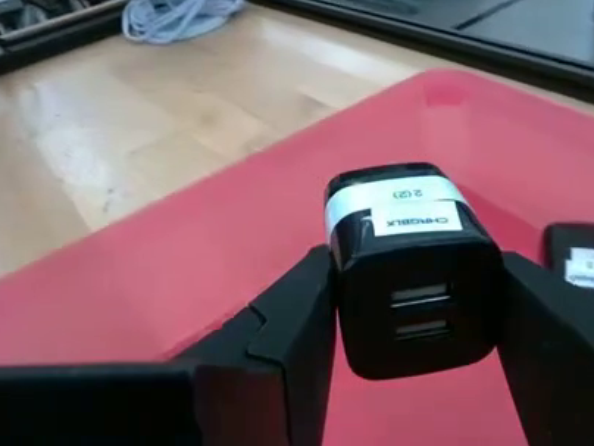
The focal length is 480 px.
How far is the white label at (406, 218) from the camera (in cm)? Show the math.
Physical size ≈ 1.7 cm
Opposite edges: (372, 221), (457, 214)
Apparent size = sqrt((457 - 372)^2 + (221 - 214)^2) = 85 px
Depth = focal length * physical size / apparent size = 480 * 1.7 / 85 = 9.6 cm
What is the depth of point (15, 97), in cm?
47.4
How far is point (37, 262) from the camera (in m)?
0.17
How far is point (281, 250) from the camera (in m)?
0.24
